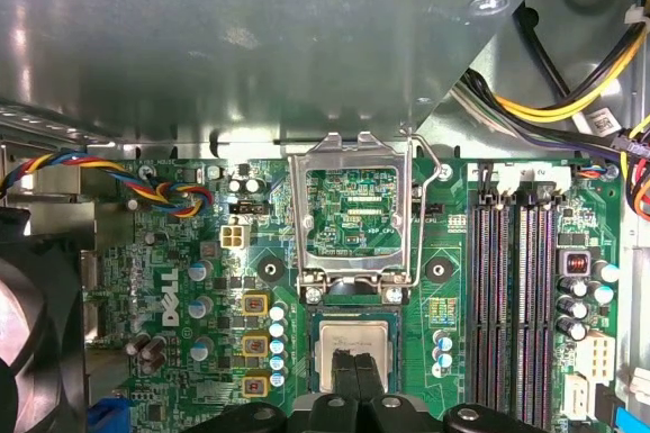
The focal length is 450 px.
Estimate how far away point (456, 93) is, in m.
0.184
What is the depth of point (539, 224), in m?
0.190
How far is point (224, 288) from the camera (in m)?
0.200
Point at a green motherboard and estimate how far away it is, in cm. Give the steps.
Position in the image: (243, 341)
Edge pixels: (102, 308), (554, 308)
Size in pixels = 554 - 102 = 452 px
True size ~ 20.2 cm
Distance from the camera = focal length * true size / size in pixels = 450 * 20.2 / 452 = 20.1 cm
